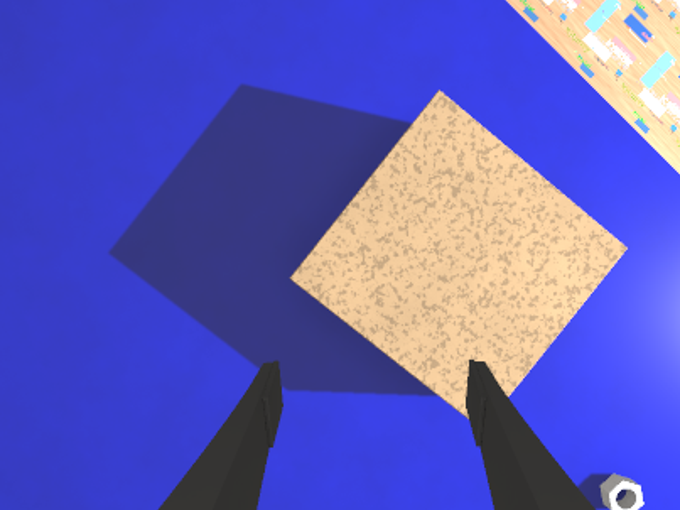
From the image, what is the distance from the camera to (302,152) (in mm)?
491

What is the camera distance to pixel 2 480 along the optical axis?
48.4 cm

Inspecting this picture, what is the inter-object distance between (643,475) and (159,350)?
492 mm

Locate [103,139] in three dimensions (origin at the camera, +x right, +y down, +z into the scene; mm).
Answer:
(-216, -104, 490)

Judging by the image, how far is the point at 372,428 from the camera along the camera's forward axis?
488 millimetres

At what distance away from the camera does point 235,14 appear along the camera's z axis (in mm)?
492

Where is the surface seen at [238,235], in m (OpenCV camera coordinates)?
(-0.094, -0.017, 0.489)

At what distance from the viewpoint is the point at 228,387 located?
487mm

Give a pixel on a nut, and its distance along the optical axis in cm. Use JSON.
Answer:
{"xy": [628, 500], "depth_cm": 48.1}

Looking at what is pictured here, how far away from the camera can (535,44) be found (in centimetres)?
49.4

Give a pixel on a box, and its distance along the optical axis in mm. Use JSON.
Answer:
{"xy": [458, 255], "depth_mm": 391}

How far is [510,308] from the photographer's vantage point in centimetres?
39.1

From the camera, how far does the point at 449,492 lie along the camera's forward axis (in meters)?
0.487
